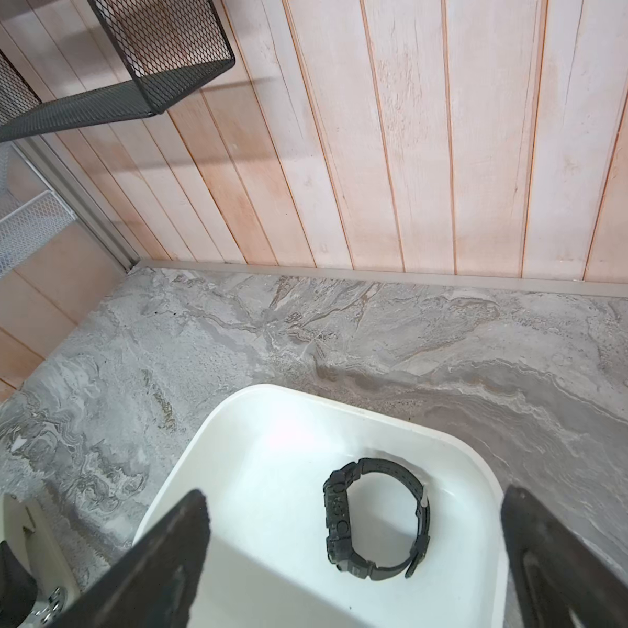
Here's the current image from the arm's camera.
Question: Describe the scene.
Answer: A white plastic tub holding a black wristwatch sits on a grey marble-patterned countertop, between two dark gripper fingers. Behind it is a wall of pale, pinkish wood-look panels. A black mesh shelf hangs at the upper left, and part of a beige and black object shows at the lower left.

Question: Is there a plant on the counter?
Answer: No, there is no plant on the counter.

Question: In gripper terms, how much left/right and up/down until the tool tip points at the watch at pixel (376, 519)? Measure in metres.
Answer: right by 0.01 meters, down by 0.17 meters

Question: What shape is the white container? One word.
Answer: Rectangular

